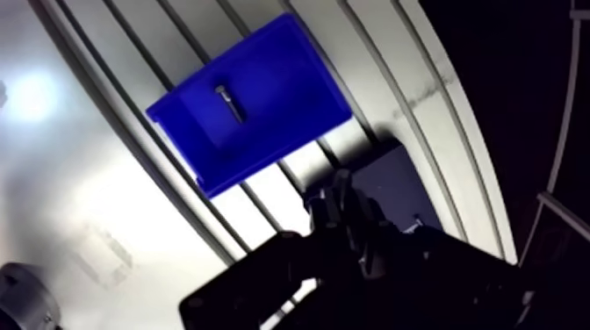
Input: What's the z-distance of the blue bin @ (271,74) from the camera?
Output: Looks like 33.3 cm.
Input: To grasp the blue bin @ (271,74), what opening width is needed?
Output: Close to 10.2 cm.
